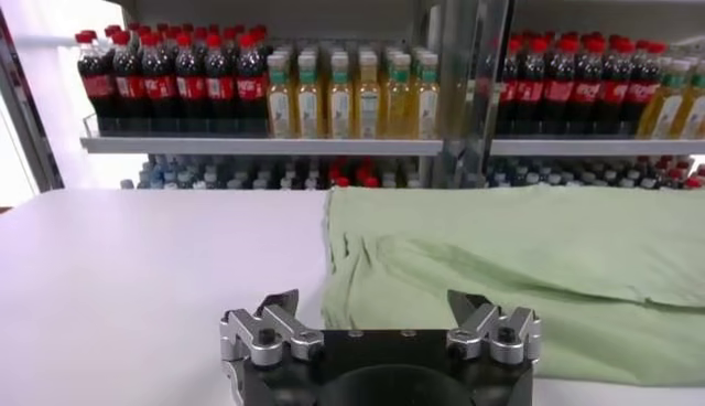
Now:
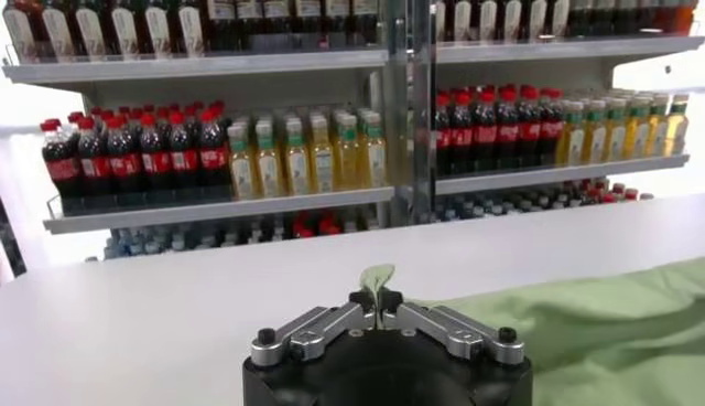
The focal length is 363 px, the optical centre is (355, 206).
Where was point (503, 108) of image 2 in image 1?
[586, 62]
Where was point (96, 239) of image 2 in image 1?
[133, 162]
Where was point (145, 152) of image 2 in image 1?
[180, 76]
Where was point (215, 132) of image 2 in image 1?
[254, 60]
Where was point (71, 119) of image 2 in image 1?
[107, 33]
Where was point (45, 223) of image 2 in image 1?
[82, 141]
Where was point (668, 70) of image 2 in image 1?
out of view
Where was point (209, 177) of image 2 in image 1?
[245, 109]
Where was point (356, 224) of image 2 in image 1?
[395, 176]
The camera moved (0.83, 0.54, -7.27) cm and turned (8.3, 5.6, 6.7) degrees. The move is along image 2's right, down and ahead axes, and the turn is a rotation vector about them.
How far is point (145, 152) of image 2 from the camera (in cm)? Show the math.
Same point in image 1: (180, 76)
Lens distortion: small
Without the rotation = (180, 76) rotated by (-8.3, -5.6, -6.7) degrees = (130, 151)
Shift in x = 130 - 145 = -15 px
Pixels from centre = 130 - 355 = -225 px
Depth = (focal length * move right - pixels from centre * move ahead) / shift = (363 * 0.83 - (-225) * (-7.27)) / (-15) = (301.29 - 1635.75) / (-15) = -1334.46 / (-15) = 89.0 cm
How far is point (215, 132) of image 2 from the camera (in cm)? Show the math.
Same point in image 1: (254, 60)
Lens distortion: small
Without the rotation = (254, 60) rotated by (-8.3, -5.6, -6.7) degrees = (207, 129)
Shift in x = 207 - 215 = -8 px, too small to triangulate
Estimated depth ~ 92.3 cm
